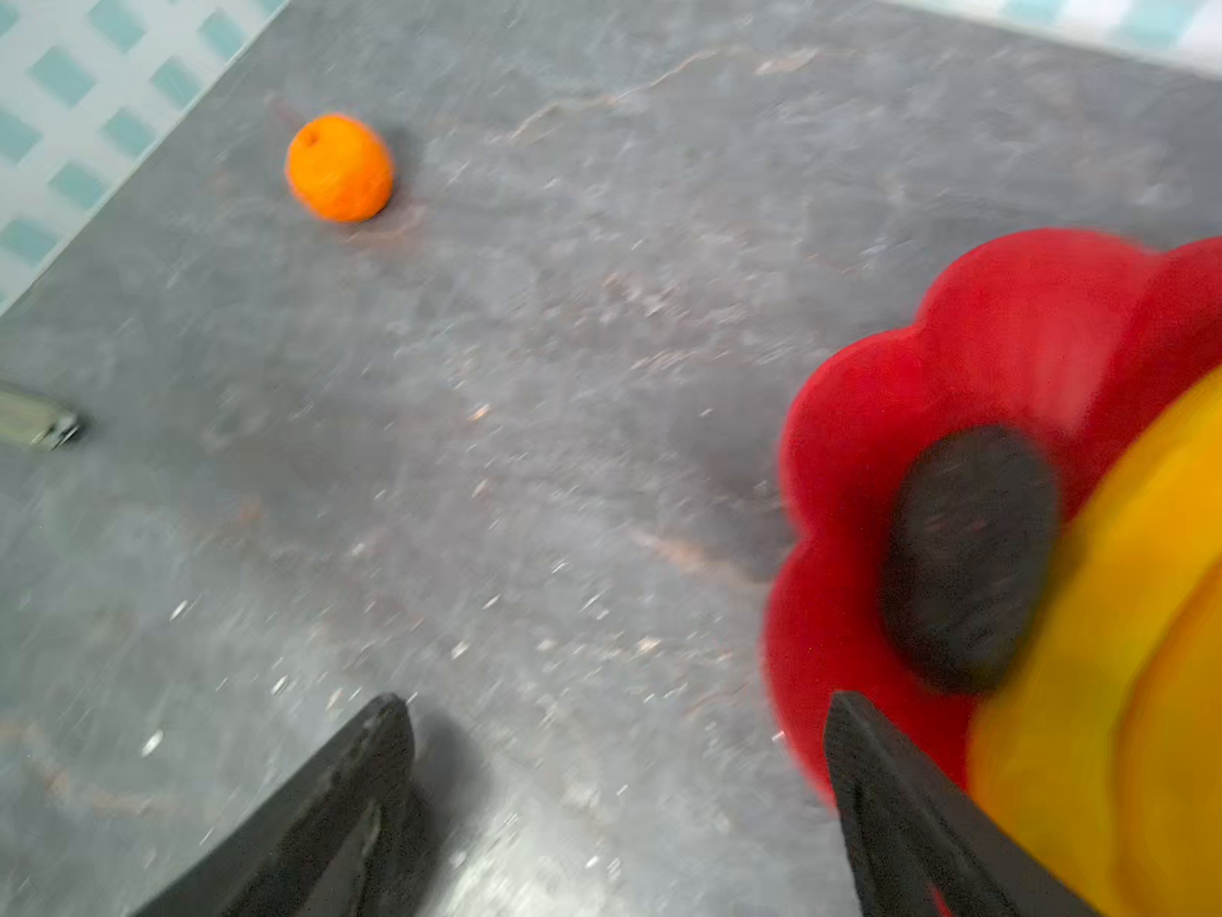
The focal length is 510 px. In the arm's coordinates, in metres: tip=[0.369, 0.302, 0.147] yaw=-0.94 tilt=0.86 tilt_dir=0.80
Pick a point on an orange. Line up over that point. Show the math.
Orange: at (337, 163)
Where the gripper would land: (675, 688)
Error right in the picture ≈ -0.186 m
Error up in the picture ≈ 0.272 m
Picture right, in the arm's axes = (cos(yaw), sin(yaw)) = (cos(-0.94), sin(-0.94)) = (0.590, -0.808)
Picture up, in the arm's axes = (-sin(yaw), cos(yaw)) = (0.808, 0.590)
Move = error right × picture right + error up × picture up = -0.186 × (0.590, -0.808) + 0.272 × (0.808, 0.590) = (0.110, 0.311) m
Goal = tip + move = (0.369, 0.302) + (0.110, 0.311) = (0.479, 0.613) m
Distance to move = √(0.110² + 0.311²) = 0.330 m
Lined up before moving (within 0.02 m)? 0.330 ≥ 0.02, so no
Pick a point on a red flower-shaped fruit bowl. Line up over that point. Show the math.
Red flower-shaped fruit bowl: at (1066, 329)
Where the gripper would land: (675, 688)
Error right in the picture ≈ 0.166 m
Error up in the picture ≈ 0.124 m
Picture right, in the arm's axes = (cos(yaw), sin(yaw)) = (cos(-0.94), sin(-0.94)) = (0.590, -0.808)
Picture up, in the arm's axes = (-sin(yaw), cos(yaw)) = (0.808, 0.590)
Move = error right × picture right + error up × picture up = 0.166 × (0.590, -0.808) + 0.124 × (0.808, 0.590) = (0.198, -0.061) m
Goal = tip + move = (0.369, 0.302) + (0.198, -0.061) = (0.567, 0.241) m
Distance to move = √(0.198² + (-0.061)²) = 0.207 m
Lined up before moving (within 0.02 m)? 0.207 ≥ 0.02, so no
